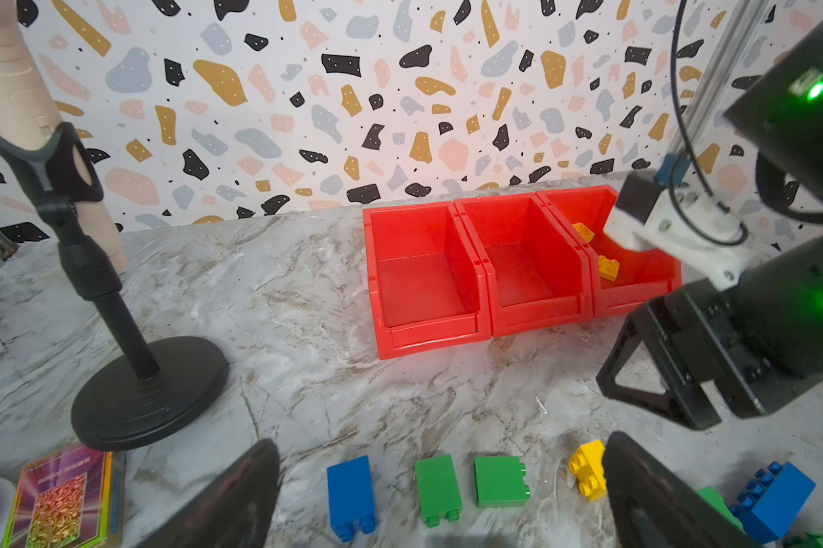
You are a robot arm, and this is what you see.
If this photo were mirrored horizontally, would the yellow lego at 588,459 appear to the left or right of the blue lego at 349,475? left
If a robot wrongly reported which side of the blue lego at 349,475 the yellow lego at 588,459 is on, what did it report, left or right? left
